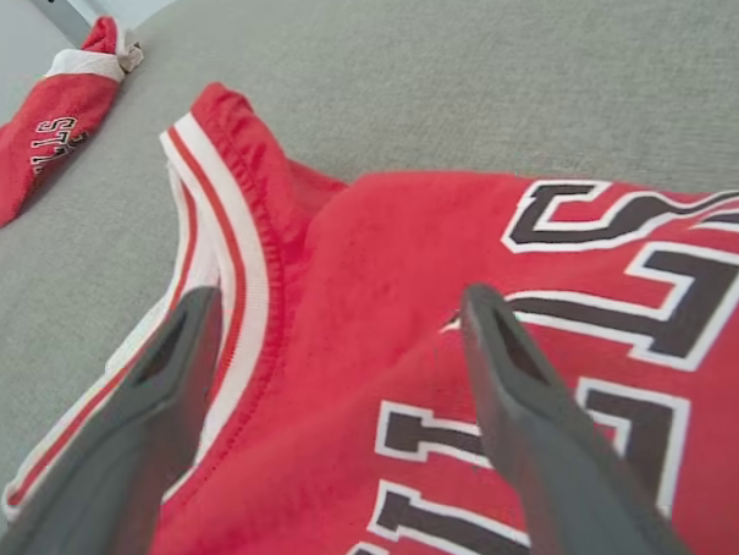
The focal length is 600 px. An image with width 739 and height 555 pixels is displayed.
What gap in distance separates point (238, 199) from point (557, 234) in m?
0.103

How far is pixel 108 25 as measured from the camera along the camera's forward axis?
1.425 ft

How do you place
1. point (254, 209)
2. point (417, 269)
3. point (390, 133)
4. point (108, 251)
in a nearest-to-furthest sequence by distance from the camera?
point (417, 269)
point (254, 209)
point (390, 133)
point (108, 251)

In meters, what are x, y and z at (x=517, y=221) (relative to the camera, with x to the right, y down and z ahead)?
(0.037, -0.014, 0.153)

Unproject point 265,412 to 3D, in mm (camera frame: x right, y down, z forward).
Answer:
(-29, 37, 167)

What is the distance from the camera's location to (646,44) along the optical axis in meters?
0.207

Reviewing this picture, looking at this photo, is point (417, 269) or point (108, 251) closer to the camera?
point (417, 269)

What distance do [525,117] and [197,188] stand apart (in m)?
0.119

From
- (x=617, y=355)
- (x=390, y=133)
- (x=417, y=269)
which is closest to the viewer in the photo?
(x=617, y=355)

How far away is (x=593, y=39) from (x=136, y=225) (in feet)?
0.765

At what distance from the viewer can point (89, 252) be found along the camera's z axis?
32.3 centimetres

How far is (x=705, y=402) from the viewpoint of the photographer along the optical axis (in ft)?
0.351

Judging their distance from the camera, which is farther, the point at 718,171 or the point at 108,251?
the point at 108,251

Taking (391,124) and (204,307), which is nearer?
(204,307)

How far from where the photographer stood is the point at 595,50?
218 millimetres

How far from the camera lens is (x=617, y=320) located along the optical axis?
12.1 cm

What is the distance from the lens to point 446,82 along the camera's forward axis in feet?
0.812

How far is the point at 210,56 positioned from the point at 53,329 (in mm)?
204

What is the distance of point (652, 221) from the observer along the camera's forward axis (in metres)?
0.132

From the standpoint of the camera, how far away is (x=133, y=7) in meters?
0.897

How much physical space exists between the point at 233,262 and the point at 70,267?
0.185 metres

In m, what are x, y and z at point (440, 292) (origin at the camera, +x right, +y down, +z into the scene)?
(0.018, 0.004, 0.156)

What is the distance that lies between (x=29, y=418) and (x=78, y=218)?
0.126m
